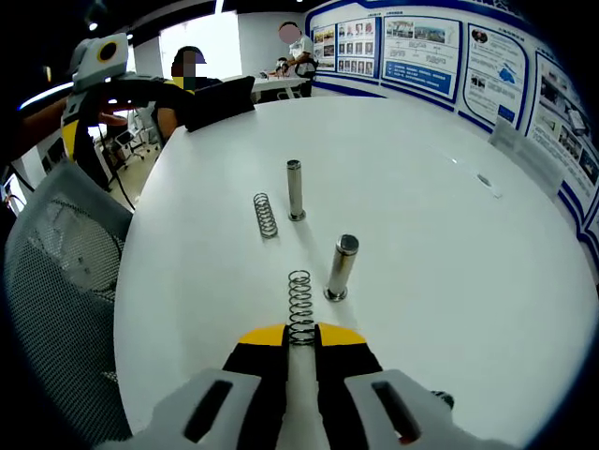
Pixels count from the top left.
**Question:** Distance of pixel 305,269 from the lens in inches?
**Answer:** 6.1 in.

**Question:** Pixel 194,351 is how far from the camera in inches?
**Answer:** 4.2 in.

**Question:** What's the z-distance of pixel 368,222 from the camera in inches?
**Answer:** 7.4 in.

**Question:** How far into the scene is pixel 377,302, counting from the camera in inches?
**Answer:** 5.2 in.

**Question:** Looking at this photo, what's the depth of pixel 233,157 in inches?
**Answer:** 11.6 in.

